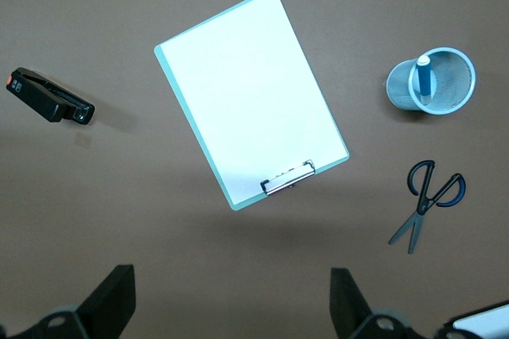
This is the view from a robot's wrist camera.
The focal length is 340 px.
Gripper frame: the blue marker near (424, 78)'s up/down offset from the tool axis?
A: down 13 cm
B: up 13 cm
B
Along the line the hand is pointing, how far ahead of the fingertips does the blue marker near (424, 78) lie?
A: 18 cm
B: 32 cm
B
Please report the left/right offset of the blue marker near (424, 78) from the gripper.
A: right 25 cm
B: left 25 cm
A
